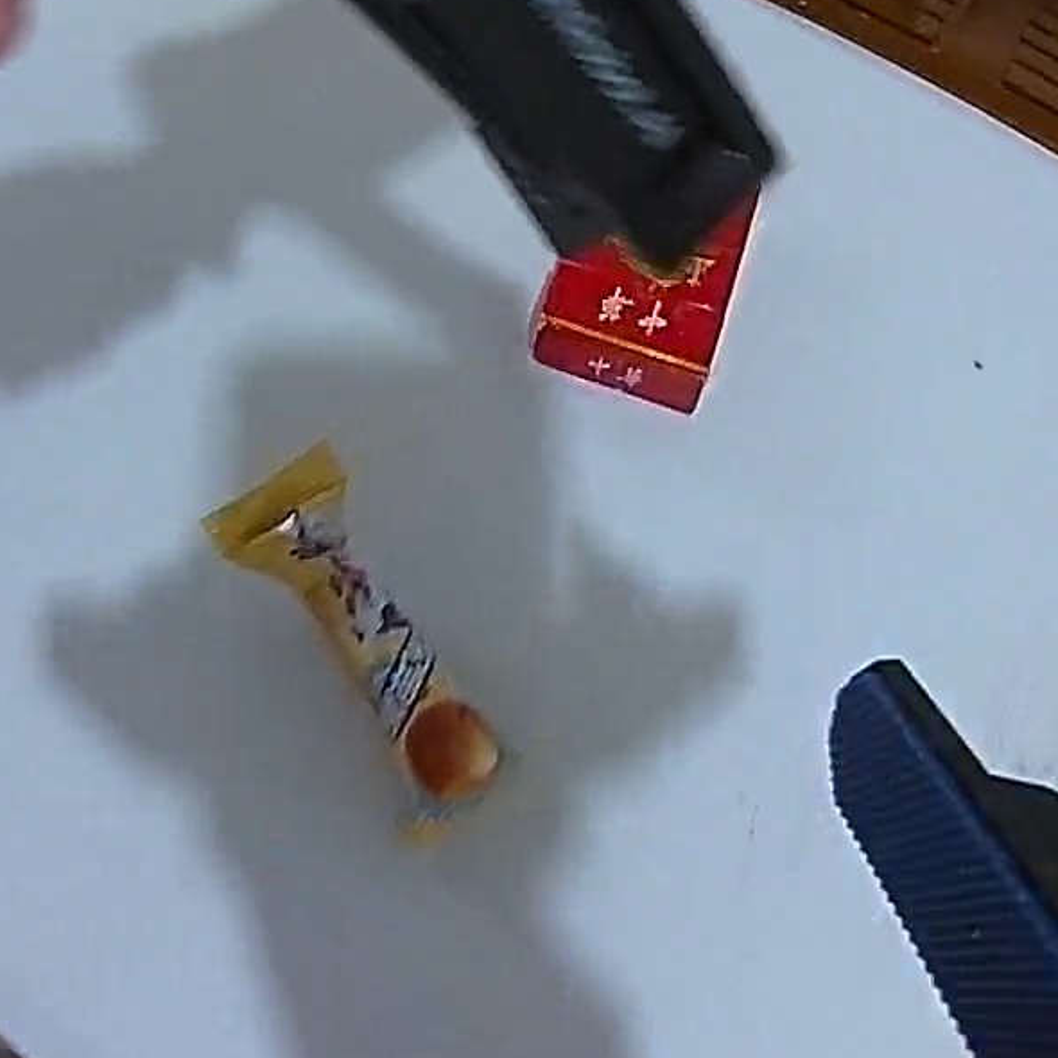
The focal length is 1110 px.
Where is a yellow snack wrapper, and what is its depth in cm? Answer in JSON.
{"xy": [287, 526], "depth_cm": 28.1}
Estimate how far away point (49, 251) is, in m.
0.378
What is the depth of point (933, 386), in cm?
34.6
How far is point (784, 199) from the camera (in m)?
0.392
